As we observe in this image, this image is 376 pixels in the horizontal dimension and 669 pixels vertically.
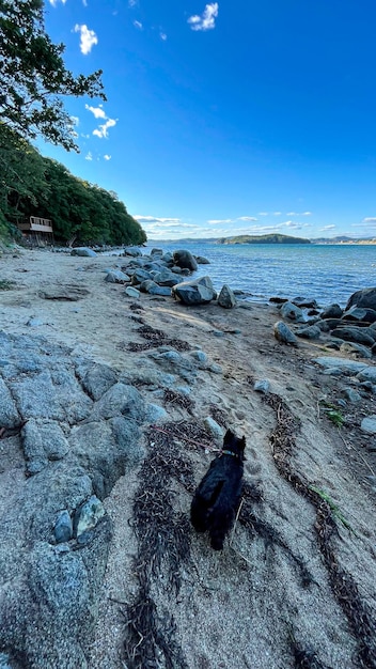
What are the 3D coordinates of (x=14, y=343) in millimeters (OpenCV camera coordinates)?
(-2064, 108, 3217)

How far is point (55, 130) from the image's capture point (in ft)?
41.0

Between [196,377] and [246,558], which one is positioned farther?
[196,377]

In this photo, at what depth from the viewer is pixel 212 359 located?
466 cm

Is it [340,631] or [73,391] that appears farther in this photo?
[73,391]

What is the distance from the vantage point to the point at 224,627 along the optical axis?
4.33 ft

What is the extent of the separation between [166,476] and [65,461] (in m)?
0.72

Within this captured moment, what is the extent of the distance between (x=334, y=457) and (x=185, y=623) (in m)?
2.14

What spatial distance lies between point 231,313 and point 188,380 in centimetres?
559

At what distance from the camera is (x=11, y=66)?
10.0 metres

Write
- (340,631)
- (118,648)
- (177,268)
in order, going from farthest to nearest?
(177,268), (340,631), (118,648)

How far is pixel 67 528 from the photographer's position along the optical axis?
4.75ft

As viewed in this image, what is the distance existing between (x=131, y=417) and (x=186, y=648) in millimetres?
1510

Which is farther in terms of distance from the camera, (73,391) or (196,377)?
(196,377)

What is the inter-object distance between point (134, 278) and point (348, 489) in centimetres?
1056

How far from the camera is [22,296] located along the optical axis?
252 inches

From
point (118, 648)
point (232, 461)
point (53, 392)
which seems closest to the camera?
point (118, 648)

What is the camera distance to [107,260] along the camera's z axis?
2150 centimetres

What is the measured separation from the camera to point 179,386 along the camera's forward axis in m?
3.35

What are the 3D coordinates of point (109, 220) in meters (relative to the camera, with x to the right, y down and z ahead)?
(-14.96, -21.67, 51.53)

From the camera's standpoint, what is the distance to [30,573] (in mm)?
1228

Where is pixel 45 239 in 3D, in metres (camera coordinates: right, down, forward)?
(-18.52, -12.28, 35.12)

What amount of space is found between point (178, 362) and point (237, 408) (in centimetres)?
111
